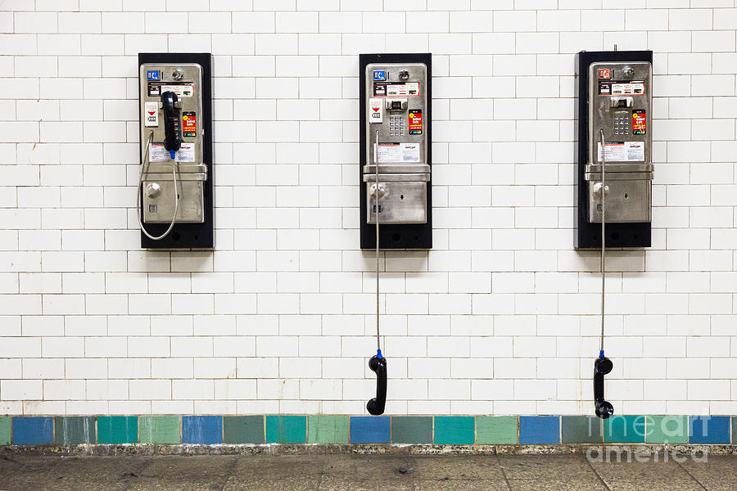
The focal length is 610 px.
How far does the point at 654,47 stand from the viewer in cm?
311

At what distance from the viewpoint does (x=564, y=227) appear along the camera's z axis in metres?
3.16

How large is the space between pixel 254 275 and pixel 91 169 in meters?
1.00

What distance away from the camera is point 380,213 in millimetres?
3039

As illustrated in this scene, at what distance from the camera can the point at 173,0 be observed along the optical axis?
3.12 metres

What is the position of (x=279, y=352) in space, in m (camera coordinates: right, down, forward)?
(-0.46, 0.56, 3.19)

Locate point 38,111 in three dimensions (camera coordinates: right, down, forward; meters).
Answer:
(-1.70, -0.69, 3.14)

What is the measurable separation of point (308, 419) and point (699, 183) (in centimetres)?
236

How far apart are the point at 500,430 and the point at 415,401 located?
0.47 metres

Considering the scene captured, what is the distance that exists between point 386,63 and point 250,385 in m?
1.80

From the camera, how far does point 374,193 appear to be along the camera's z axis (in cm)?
302

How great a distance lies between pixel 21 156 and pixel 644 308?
3312mm

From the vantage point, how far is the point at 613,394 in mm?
3180

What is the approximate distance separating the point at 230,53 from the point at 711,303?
9.16ft

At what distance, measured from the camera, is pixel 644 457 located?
10.3 ft

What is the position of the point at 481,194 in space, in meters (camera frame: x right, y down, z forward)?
(0.59, -0.26, 3.16)

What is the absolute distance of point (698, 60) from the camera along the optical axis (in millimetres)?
3111

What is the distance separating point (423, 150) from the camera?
9.96 ft
